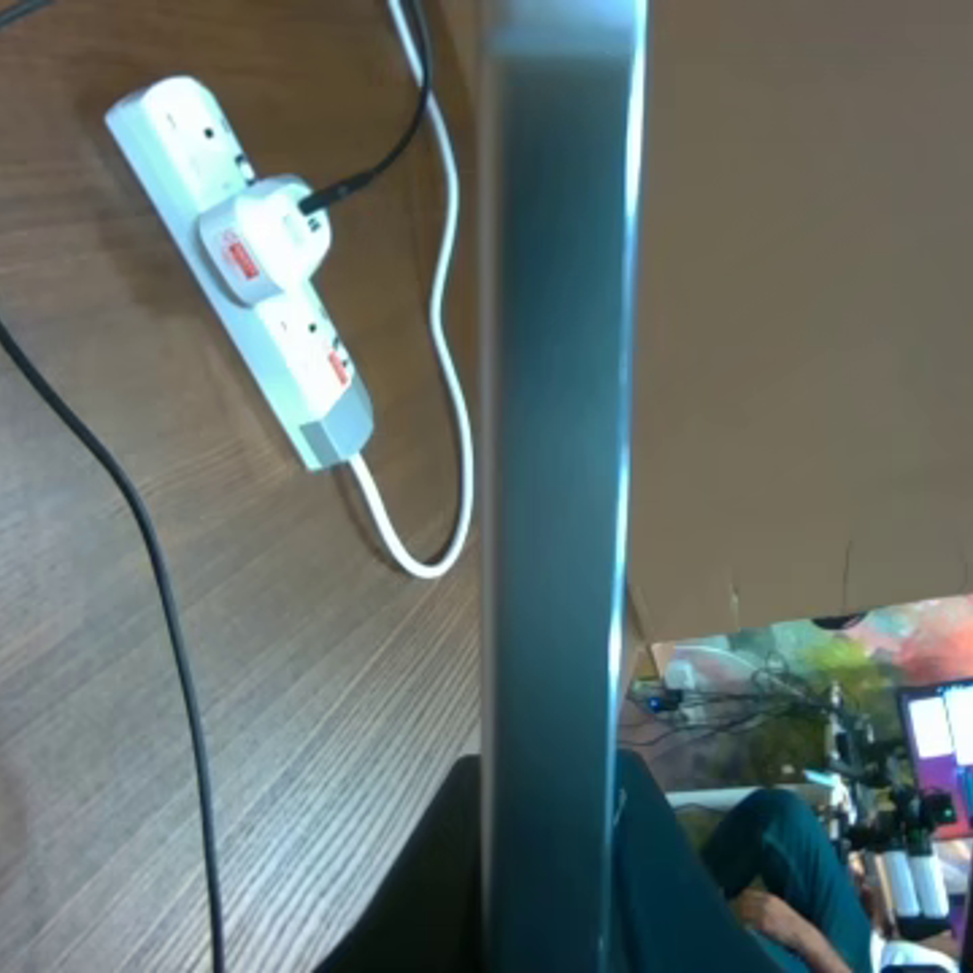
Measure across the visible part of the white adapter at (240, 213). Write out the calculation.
True size ≈ 20.5 cm
Opposite edges: (164, 82), (370, 437)
Apparent size = sqrt((370 - 164)^2 + (437 - 82)^2) = 410 px
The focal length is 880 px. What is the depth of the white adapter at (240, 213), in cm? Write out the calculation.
Distance = focal length * true size / apparent size = 880 * 20.5 / 410 = 44.0 cm
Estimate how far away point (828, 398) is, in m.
0.820
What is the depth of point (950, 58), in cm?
69.7
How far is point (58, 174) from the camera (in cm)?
37.2
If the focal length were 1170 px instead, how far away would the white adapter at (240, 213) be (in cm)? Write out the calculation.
Distance = focal length * true size / apparent size = 1170 * 20.5 / 410 = 58.5 cm
